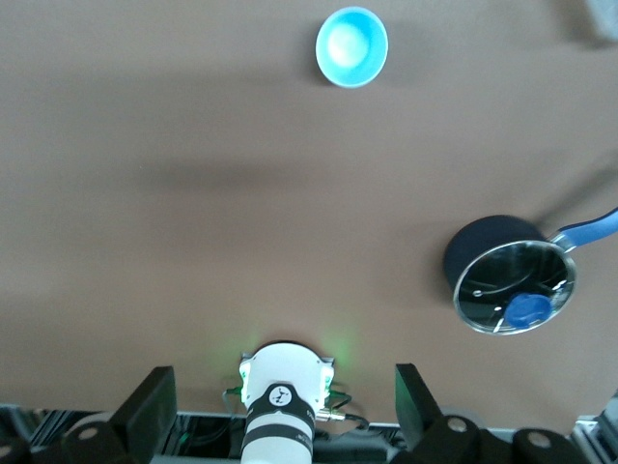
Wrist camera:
wrist-cam vertical offset from the tool axis to the blue cup at (352, 41) (cm) ... 25 up
the blue cup at (352, 41) lateral side vs the fingertips ... right
tool tip to the blue cup at (352, 41) along axis (cm) ... 30
